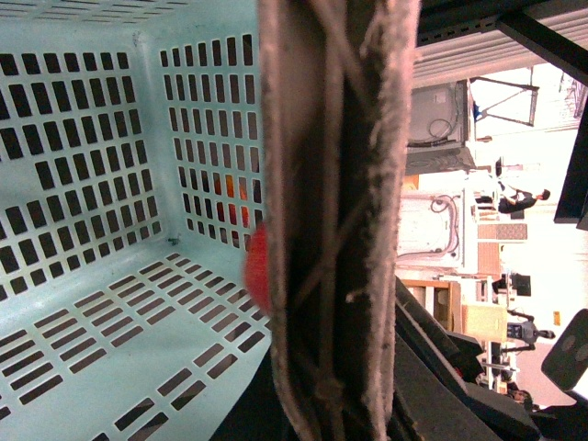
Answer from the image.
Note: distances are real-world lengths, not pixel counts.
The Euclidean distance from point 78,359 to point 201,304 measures 9.4 cm.
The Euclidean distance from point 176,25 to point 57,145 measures 12.9 cm.
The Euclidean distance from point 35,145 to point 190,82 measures 12.4 cm.
